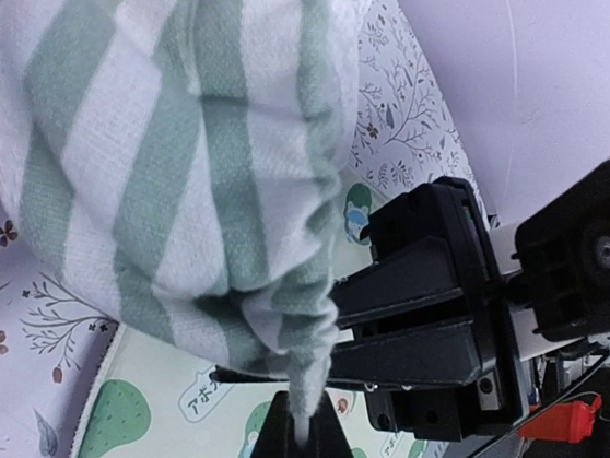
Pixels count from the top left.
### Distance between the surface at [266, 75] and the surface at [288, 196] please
1.0 in

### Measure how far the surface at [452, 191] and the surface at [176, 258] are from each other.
4.0 in

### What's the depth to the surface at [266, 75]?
2.8 in

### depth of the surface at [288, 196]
3.0 in

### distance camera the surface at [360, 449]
10.7 in

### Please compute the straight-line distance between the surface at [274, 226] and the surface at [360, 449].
10.9 in

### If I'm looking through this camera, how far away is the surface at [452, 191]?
5.1 in

